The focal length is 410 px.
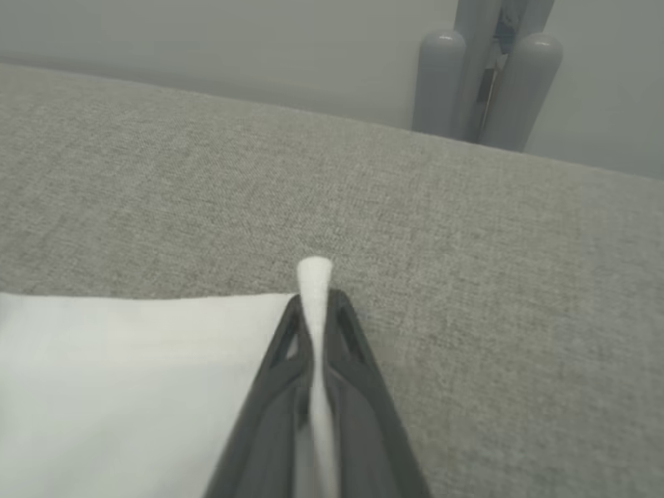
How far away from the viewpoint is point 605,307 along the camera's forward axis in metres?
0.103

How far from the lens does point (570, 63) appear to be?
32.7 centimetres

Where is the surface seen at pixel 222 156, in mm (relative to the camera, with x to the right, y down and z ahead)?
(-39, -32, 145)

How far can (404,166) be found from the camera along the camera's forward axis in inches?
5.45

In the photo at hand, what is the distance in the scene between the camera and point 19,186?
5.54 inches

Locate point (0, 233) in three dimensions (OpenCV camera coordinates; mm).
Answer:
(-108, -5, 127)

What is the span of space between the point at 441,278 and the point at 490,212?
0.101 ft

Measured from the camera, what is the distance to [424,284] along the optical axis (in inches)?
4.23

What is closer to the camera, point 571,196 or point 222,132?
point 571,196

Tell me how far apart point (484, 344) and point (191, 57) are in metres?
0.410

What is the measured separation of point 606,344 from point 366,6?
0.354 meters

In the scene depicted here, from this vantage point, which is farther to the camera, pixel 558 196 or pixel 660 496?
pixel 558 196

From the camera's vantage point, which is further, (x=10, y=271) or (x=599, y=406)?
(x=10, y=271)

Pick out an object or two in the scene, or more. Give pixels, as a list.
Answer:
- grey post [529, 83]
- white sleeve [72, 400]

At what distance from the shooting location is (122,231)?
0.124 metres

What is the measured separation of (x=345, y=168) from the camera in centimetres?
13.9

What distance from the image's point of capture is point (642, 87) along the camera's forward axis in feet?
1.133

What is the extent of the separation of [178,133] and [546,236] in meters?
0.130
